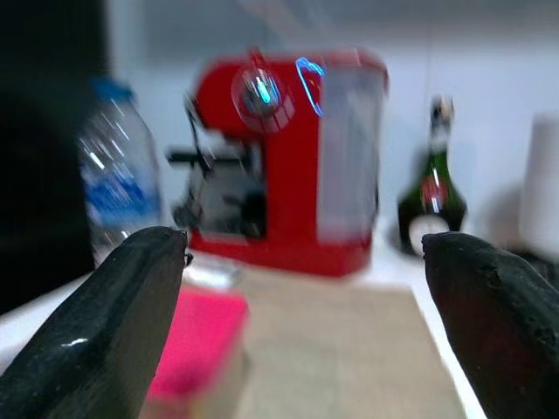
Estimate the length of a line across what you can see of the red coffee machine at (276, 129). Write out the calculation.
Actual size ≈ 25.7 cm
Edge pixels: (266, 266), (283, 54)
Apparent size = √((283 - 266)² + (266 - 54)²) = 213 px
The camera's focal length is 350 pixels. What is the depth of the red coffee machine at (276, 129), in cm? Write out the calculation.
Distance = focal length × actual size / apparent size = 350 × 25.7 / 213 = 42.2 cm
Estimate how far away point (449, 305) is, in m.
0.087
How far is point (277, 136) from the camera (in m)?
0.429
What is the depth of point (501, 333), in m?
0.066
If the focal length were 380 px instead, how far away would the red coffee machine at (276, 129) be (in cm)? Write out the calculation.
Distance = focal length × actual size / apparent size = 380 × 25.7 / 213 = 45.8 cm
